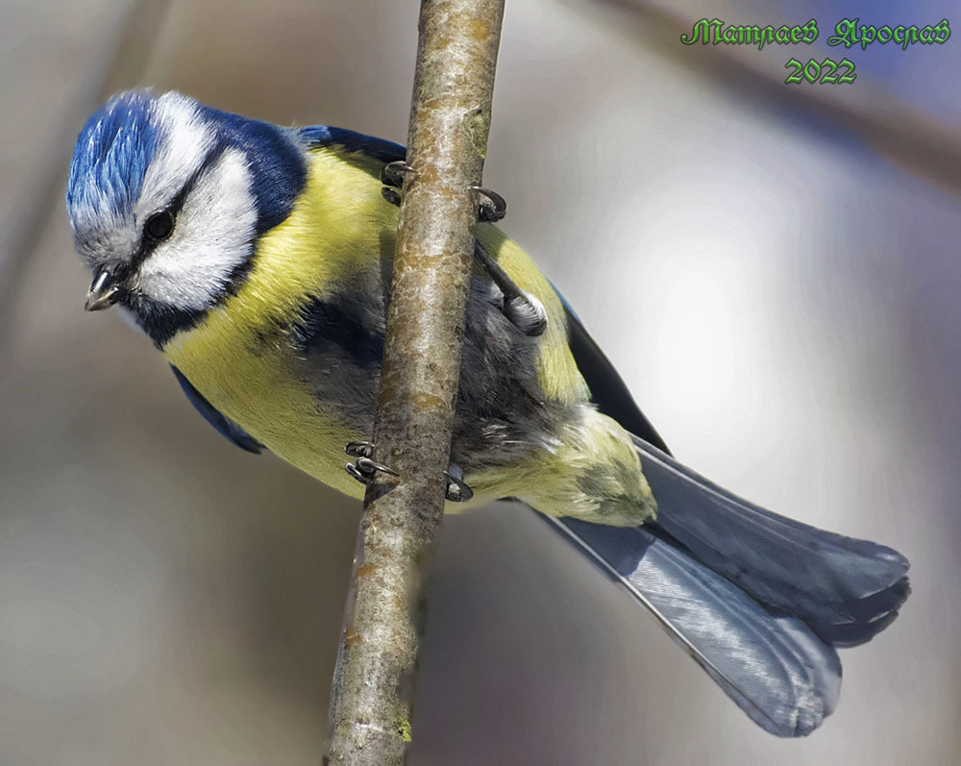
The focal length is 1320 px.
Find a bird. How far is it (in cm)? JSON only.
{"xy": [528, 383], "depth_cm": 15.5}
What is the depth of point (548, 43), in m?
0.208
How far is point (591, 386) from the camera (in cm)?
16.9
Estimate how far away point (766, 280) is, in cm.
19.0
